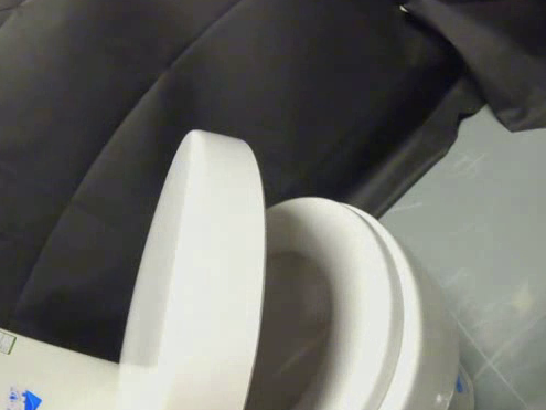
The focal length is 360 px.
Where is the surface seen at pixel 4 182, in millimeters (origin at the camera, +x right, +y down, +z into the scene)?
(-519, -88, 579)

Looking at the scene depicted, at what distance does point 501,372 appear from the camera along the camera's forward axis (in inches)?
15.91

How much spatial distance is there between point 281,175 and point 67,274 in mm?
521

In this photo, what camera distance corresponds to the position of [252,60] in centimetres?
64.6

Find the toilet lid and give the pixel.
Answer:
[196,300]

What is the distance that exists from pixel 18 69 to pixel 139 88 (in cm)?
24.9

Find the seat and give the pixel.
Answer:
(344, 319)

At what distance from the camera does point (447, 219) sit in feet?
2.269

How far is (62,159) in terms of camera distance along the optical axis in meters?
0.607

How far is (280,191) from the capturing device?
2.508ft

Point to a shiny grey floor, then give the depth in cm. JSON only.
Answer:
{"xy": [537, 243], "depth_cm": 49.7}

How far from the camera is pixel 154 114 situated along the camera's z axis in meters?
0.635

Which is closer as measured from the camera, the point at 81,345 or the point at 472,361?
the point at 472,361

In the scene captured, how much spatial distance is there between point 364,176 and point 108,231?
56.9 centimetres

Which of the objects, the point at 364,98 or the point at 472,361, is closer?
the point at 472,361

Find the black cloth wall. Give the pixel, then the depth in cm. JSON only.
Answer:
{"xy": [96, 101], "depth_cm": 59.1}

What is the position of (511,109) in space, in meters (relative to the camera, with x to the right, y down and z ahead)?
(0.535, -0.288, 0.668)

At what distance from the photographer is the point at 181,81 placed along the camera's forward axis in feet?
2.054

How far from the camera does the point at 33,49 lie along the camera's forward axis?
0.508 meters

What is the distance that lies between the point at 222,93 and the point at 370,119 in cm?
31.7
